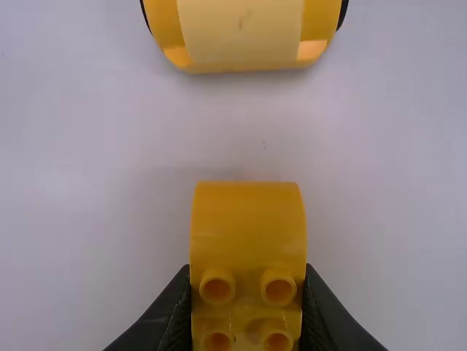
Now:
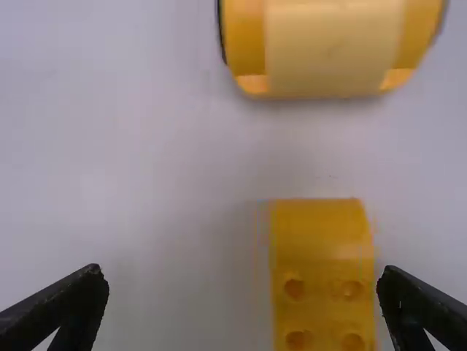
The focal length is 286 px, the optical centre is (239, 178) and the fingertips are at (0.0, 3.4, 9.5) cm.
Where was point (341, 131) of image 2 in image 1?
[274, 103]
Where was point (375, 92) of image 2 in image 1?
[296, 64]
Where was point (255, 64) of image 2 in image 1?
[177, 35]
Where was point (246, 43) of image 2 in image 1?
[165, 14]
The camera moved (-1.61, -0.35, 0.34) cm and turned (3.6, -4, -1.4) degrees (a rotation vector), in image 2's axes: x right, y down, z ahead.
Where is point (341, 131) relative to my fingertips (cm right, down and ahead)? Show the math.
Match in image 1: (274, 103)
Lens distortion: small
With the camera's turn undone = (274, 103) rotated by (-3.6, 4, 1.4) degrees = (295, 122)
Shift in x = 295 − 341 = -46 px
Pixels from centre = 295 − 239 = 56 px
Depth = (focal length × move right − pixels from centre × move ahead) / shift = (286 × (-1.61) − 56 × 0.34) / (-46) = (-460.46 − 19.04) / (-46) = -479.5 / (-46) = 10.4 cm
Right of the camera = (x − centre x) × depth / focal length = (341 − 239) × 10.4 / 286 = 3.7 cm
Down from the camera = (y − centre y) × depth / focal length = (131 − 178) × 10.4 / 286 = -1.7 cm
Offset = (right, down, depth) − fingertips = (3.7, -1.7, 10.4) − (0.0, 3.4, 9.5) = (3.7, -5.1, 0.9) cm
If I closed now, would that point be between the fingertips? no
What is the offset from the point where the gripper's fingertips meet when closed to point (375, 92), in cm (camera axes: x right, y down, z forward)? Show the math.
Match in image 1: (296, 64)
Lens distortion: small
With the camera's turn undone = (296, 64) rotated by (-3.6, 4, 1.4) degrees = (318, 84)
Shift in x = 318 − 375 = -57 px
Pixels from centre = 318 − 239 = 79 px
Depth = (focal length × move right − pixels from centre × move ahead) / shift = (286 × (-1.61) − 79 × 0.34) / (-57) = (-460.46 − 26.86) / (-57) = -487.32 / (-57) = 8.5 cm
Right of the camera = (x − centre x) × depth / focal length = (375 − 239) × 8.5 / 286 = 4.0 cm
Down from the camera = (y − centre y) × depth / focal length = (92 − 178) × 8.5 / 286 = -2.6 cm
Offset = (right, down, depth) − fingertips = (4.0, -2.6, 8.5) − (0.0, 3.4, 9.5) = (4.0, -6.0, -1.0) cm
If I closed now, would that point be between the fingertips? no
